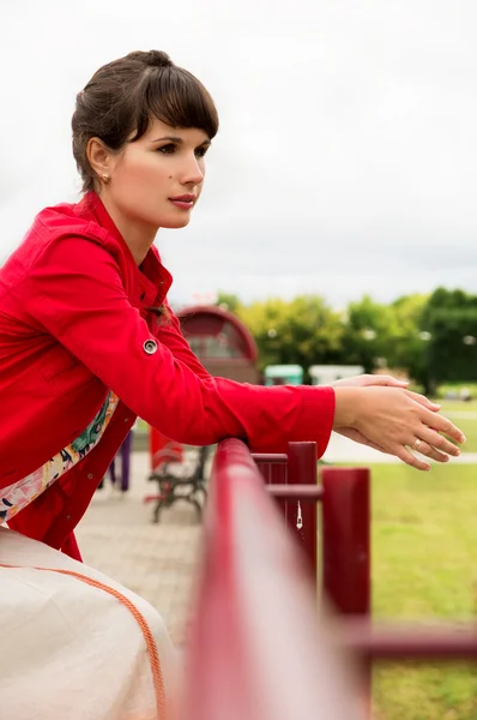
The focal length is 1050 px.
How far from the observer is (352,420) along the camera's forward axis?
2.00m

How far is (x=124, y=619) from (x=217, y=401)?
0.43 m

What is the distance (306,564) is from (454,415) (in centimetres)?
5448

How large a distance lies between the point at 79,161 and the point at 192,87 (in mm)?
310

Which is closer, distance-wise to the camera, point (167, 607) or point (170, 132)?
point (170, 132)

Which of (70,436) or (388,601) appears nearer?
(70,436)

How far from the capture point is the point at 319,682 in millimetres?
478

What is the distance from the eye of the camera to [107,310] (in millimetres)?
1894

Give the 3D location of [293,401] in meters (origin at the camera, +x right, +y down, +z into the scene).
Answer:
(0.10, 0.08, 1.99)

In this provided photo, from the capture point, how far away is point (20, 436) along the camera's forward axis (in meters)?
1.92

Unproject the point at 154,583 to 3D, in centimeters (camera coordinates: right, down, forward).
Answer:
(-70, 185, 873)

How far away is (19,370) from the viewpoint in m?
1.97

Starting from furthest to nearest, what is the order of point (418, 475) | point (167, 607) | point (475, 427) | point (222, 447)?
point (475, 427), point (418, 475), point (167, 607), point (222, 447)

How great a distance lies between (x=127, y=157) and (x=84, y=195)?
0.16m

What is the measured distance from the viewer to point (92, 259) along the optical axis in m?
1.92

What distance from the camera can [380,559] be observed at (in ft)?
31.9

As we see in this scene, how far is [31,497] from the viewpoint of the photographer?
2.09 metres

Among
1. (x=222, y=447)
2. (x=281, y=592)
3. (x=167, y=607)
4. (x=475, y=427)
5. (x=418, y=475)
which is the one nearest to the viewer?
(x=281, y=592)

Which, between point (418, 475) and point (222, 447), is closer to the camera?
point (222, 447)

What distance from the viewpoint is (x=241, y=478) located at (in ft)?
3.49

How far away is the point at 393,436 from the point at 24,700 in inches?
31.1

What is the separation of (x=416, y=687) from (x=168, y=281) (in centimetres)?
418

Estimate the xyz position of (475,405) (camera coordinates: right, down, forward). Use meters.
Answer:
(17.67, 3.36, 78.56)
